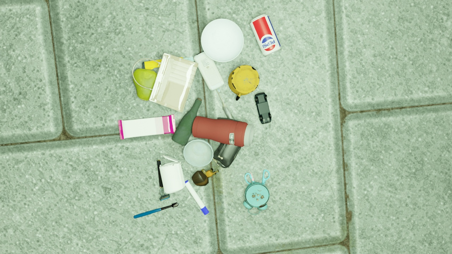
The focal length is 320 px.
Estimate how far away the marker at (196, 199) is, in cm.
117.7
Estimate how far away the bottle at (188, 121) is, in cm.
114.0
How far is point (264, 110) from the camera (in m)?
1.151
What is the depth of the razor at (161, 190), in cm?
116.3
